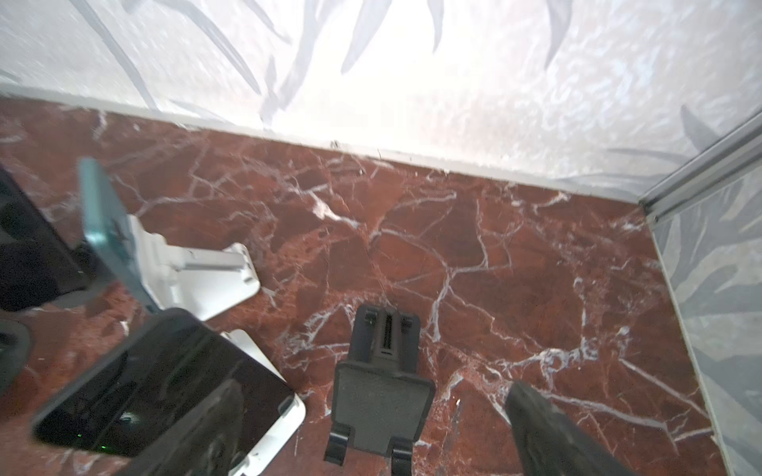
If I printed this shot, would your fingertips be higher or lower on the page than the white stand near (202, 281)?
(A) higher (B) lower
B

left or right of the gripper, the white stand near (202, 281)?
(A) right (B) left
B

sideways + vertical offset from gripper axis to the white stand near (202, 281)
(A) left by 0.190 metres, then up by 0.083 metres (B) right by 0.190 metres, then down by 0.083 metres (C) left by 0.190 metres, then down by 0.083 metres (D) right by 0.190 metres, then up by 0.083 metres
C

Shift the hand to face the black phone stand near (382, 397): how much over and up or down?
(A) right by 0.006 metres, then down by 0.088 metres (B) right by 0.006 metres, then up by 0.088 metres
A

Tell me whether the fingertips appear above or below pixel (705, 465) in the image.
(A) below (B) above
B

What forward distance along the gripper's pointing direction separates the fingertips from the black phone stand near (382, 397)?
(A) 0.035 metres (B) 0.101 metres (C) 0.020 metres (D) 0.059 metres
D

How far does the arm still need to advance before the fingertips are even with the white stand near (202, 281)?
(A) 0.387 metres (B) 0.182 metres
B

